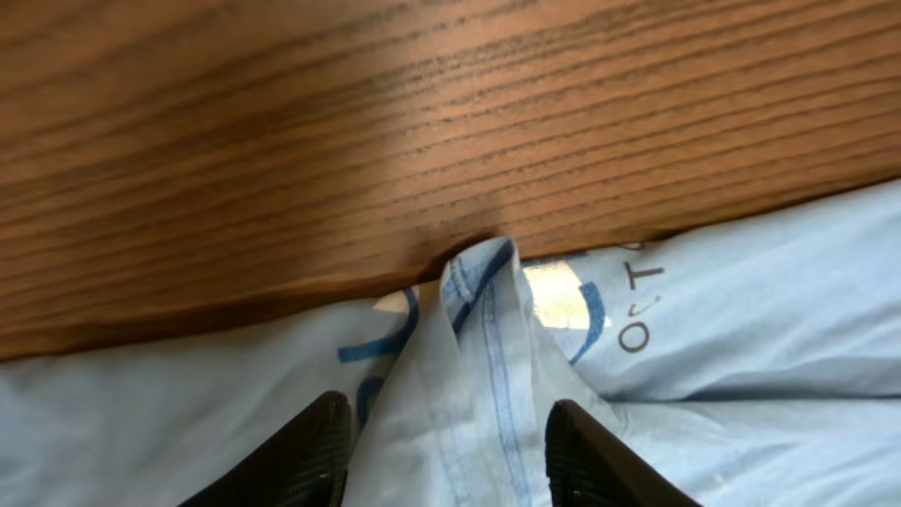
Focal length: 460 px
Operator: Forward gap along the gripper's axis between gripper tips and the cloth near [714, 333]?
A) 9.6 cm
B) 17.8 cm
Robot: A) 9.6 cm
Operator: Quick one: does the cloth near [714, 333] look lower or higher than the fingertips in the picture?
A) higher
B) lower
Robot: A) higher
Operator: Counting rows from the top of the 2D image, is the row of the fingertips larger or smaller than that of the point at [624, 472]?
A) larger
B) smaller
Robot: B) smaller
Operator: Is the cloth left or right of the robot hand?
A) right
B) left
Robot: A) right
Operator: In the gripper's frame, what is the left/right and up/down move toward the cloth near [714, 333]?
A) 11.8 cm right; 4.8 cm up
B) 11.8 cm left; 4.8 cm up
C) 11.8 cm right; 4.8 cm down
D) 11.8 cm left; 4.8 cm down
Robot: C) 11.8 cm right; 4.8 cm down
